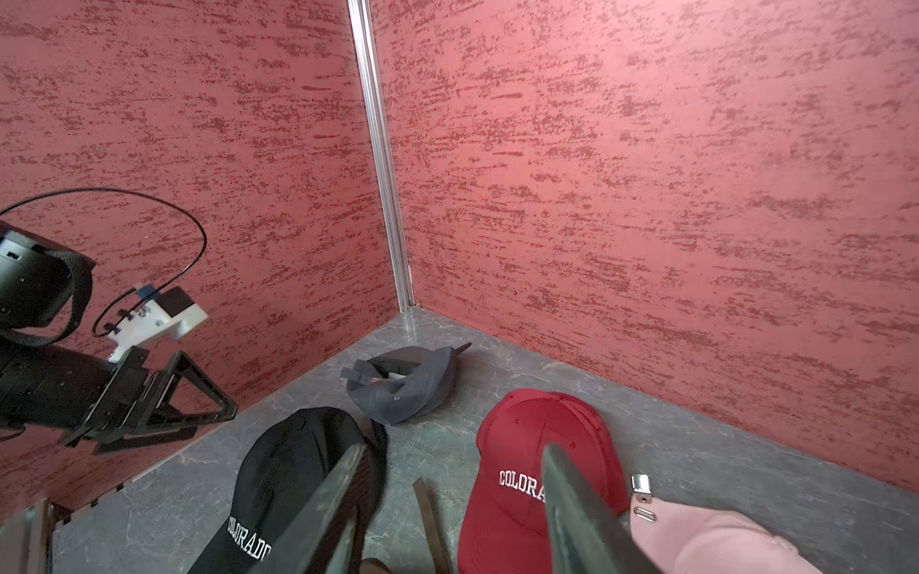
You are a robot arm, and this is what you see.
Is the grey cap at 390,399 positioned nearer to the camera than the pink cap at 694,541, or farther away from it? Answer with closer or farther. farther
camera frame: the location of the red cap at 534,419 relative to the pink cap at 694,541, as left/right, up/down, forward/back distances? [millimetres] left 126 millimeters, up 68 millimeters, forward 97 millimeters
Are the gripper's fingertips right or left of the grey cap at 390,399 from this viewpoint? right
